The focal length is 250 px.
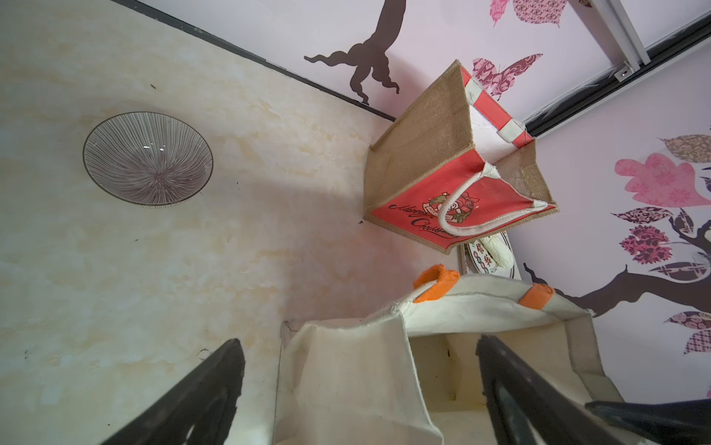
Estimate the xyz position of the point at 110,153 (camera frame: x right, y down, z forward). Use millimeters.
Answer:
(-276, -62, 275)

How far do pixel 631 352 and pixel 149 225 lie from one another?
102.0cm

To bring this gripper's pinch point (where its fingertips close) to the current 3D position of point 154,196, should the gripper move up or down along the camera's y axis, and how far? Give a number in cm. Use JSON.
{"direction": "up", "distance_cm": 6.9}

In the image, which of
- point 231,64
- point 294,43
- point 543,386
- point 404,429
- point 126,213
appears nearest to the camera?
point 543,386

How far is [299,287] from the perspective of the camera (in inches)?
15.02

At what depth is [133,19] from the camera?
389 mm

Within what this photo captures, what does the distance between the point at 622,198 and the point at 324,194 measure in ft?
2.561

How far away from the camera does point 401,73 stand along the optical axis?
61.7 centimetres

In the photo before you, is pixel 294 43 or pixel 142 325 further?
pixel 294 43

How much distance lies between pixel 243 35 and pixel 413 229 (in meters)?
0.499

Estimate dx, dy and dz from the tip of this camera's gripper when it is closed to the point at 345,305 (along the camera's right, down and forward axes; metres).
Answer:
(-0.021, 0.092, 0.317)

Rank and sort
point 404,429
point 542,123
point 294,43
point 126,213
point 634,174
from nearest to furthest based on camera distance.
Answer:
point 404,429 < point 126,213 < point 294,43 < point 634,174 < point 542,123

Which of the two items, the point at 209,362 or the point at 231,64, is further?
the point at 231,64

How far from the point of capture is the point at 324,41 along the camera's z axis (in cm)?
52.1

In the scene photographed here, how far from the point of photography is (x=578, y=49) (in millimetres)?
633

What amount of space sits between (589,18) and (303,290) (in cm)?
82.5

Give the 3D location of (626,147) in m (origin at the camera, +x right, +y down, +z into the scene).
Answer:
(0.713, -0.164, 0.659)

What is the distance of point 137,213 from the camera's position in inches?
12.04

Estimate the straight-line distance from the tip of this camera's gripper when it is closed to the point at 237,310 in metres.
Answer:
0.289

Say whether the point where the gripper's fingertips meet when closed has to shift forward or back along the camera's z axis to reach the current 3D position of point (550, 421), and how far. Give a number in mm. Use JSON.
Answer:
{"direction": "back", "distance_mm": 34}

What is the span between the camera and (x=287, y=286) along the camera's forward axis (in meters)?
0.372

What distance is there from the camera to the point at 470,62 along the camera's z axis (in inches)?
24.50

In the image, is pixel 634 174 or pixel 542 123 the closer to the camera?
pixel 634 174

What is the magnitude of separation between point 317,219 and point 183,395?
37.6 cm

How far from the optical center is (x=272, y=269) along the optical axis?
0.370m

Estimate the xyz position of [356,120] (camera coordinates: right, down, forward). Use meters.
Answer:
(-0.005, -0.206, 0.592)

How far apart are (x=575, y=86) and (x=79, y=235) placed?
3.727ft
